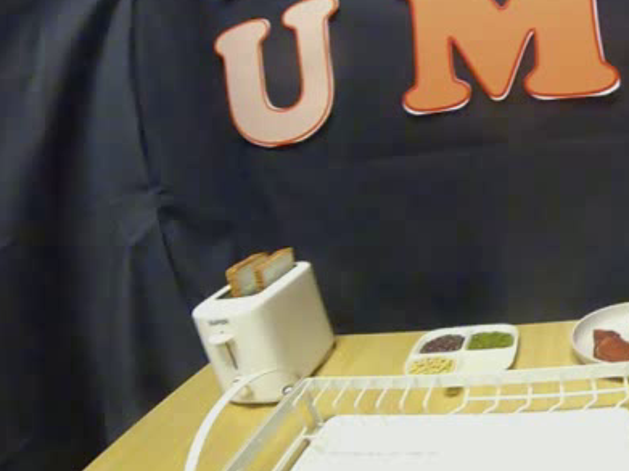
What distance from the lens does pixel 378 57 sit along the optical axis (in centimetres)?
82.4

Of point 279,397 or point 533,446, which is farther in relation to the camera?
point 279,397

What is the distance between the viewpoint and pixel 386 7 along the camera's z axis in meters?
0.801

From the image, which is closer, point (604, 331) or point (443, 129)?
point (604, 331)

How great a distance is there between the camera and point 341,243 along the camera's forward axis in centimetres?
92.8

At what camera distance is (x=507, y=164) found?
76.0cm

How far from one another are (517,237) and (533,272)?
71mm

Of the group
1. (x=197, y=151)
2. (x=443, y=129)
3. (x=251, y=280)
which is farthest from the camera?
(x=197, y=151)

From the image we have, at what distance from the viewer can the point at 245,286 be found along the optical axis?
695 millimetres

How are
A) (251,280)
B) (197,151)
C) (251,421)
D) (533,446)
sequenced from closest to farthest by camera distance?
(533,446) → (251,421) → (251,280) → (197,151)

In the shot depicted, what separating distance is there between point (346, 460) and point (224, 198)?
668mm

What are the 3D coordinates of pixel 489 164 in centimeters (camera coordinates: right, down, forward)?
(26.3, -12.7, 77.3)

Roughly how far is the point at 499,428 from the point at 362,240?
0.498 meters

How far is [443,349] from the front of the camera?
0.683 meters

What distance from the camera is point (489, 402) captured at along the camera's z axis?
1.709 ft

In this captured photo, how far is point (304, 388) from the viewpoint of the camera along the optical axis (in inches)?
21.40

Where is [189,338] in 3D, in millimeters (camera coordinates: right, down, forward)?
(-280, 227, 1080)

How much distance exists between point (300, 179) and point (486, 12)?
442mm

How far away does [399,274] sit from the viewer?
0.887 metres

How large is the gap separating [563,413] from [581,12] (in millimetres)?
652

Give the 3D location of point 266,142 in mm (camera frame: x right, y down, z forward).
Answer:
(-98, -188, 953)

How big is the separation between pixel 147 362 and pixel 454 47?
858mm

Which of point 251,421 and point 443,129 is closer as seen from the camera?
point 251,421
